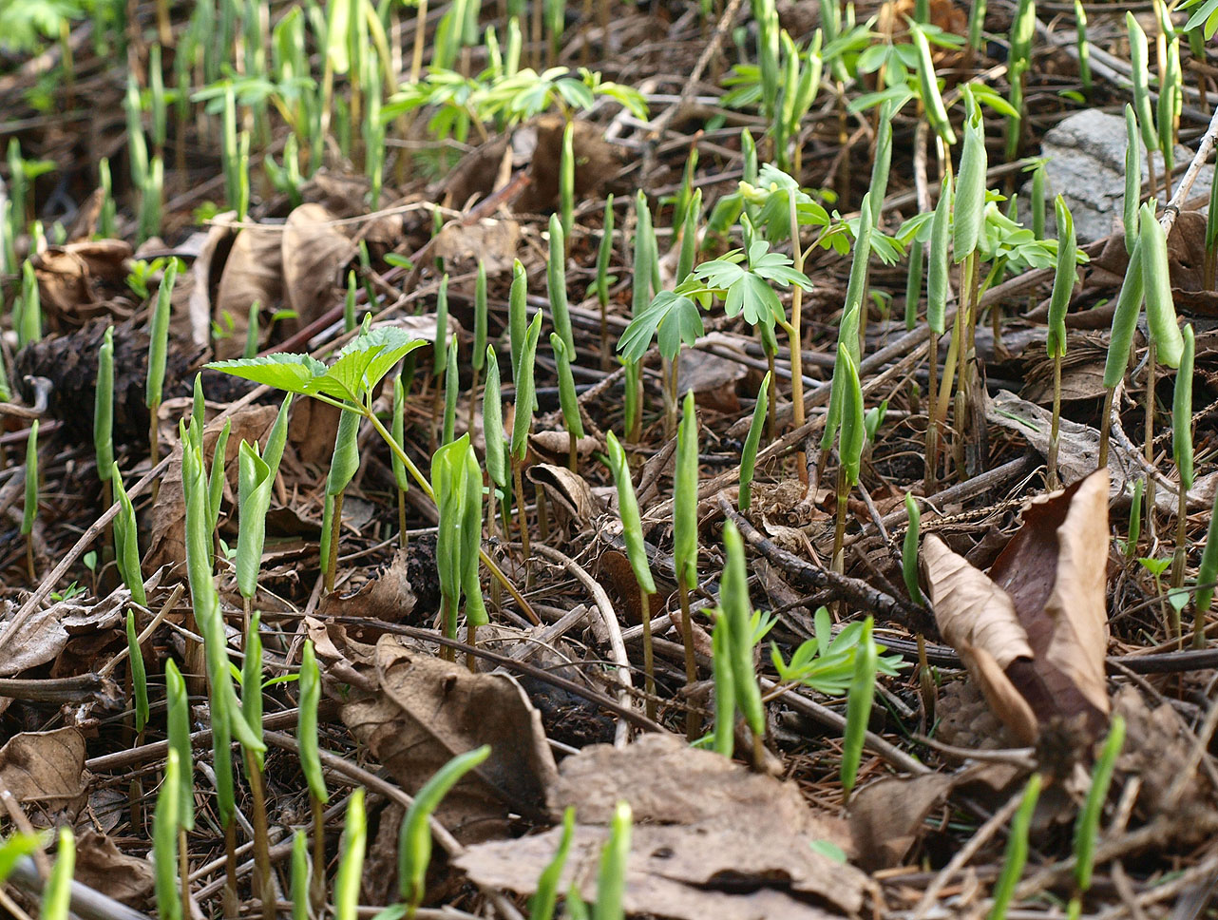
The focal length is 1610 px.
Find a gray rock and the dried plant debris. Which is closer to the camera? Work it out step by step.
Gray rock: pixel (1095, 172), depth ≈ 76.2 cm
Dried plant debris: pixel (1035, 612), depth ≈ 47.1 cm
Comparison: 47.1 < 76.2
Closer: dried plant debris
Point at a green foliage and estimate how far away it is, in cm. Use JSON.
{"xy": [336, 375], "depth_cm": 51.5}
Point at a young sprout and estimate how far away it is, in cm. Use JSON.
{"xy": [687, 536], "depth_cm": 47.2}
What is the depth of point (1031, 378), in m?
0.654
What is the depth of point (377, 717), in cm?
49.0
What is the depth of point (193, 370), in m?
0.758
